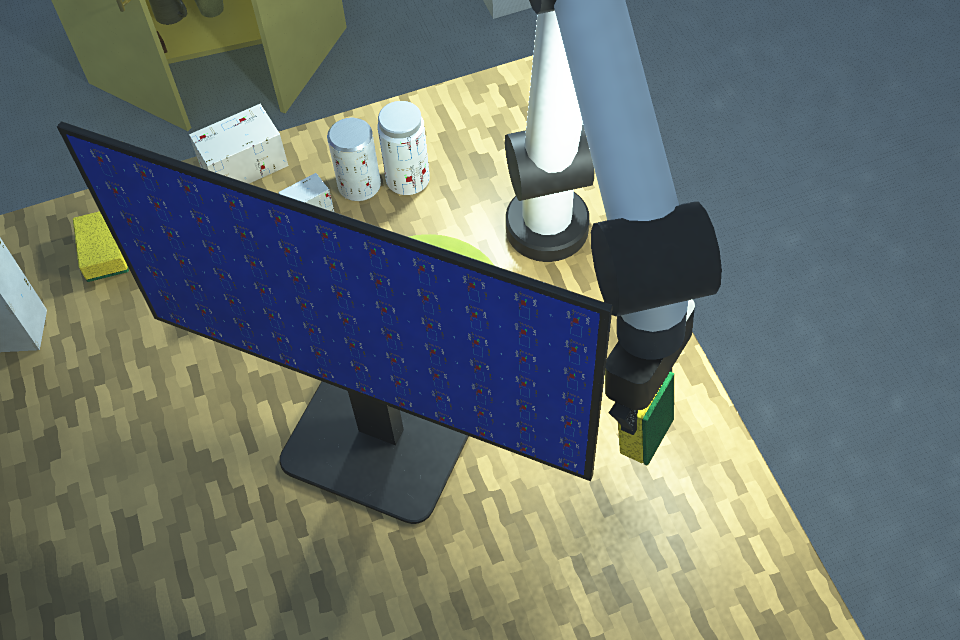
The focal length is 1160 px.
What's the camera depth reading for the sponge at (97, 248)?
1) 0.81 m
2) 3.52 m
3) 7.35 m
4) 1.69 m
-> 4) 1.69 m
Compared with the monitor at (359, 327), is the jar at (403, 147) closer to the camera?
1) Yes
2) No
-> 2) No
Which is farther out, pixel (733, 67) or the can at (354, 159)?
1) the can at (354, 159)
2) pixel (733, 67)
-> 2) pixel (733, 67)
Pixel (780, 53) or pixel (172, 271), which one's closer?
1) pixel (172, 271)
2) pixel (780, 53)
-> 1) pixel (172, 271)
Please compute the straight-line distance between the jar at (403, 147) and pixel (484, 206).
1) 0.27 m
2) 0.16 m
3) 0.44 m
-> 2) 0.16 m
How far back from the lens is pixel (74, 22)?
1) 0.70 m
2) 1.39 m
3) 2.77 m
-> 3) 2.77 m
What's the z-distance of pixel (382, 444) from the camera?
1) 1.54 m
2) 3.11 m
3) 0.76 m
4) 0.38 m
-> 1) 1.54 m
